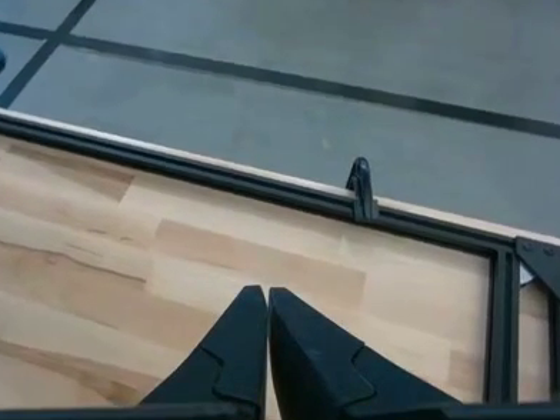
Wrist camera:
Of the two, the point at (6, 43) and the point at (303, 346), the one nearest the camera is the point at (303, 346).
